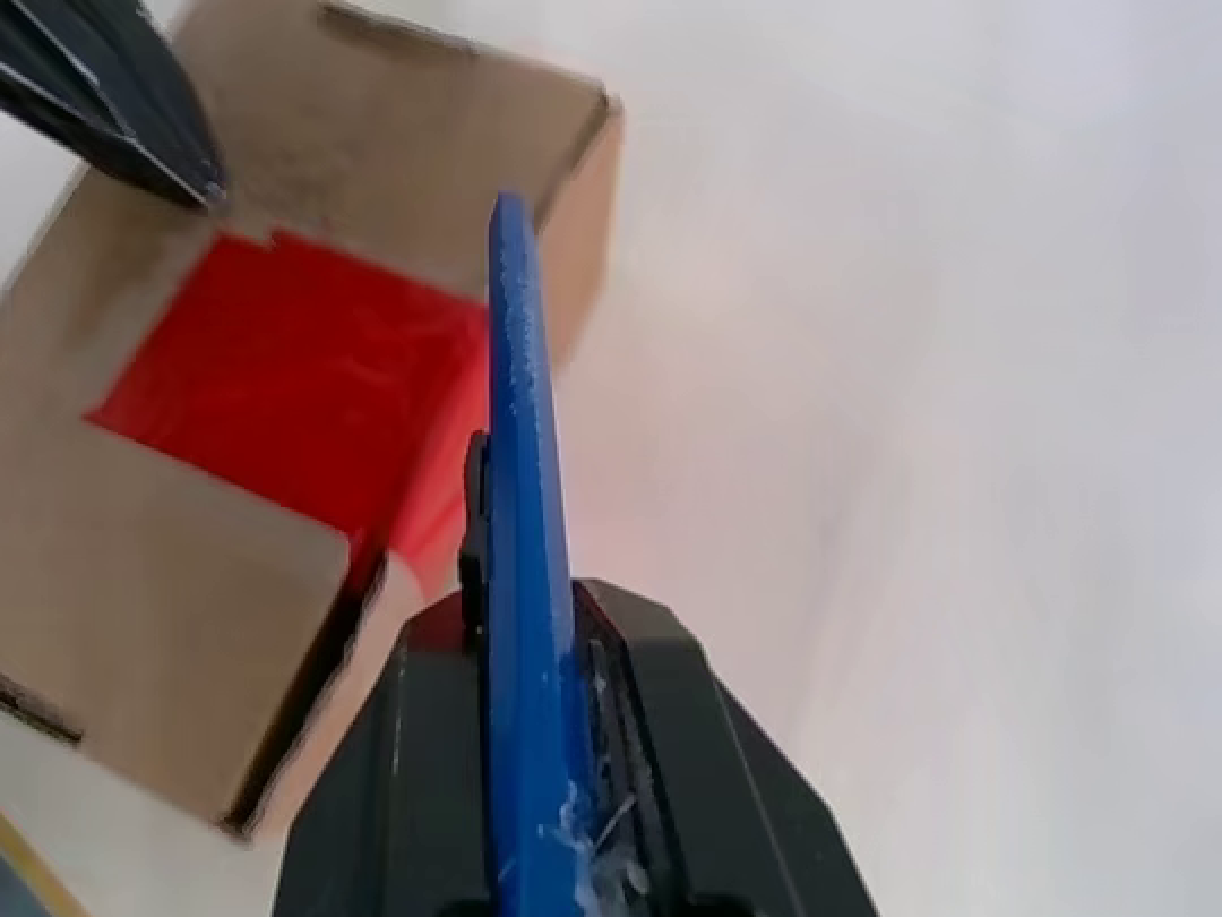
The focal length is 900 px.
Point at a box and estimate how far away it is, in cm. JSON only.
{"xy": [164, 521], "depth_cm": 13.5}
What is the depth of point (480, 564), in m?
0.08
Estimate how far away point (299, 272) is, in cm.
15.1
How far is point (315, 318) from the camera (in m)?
0.15
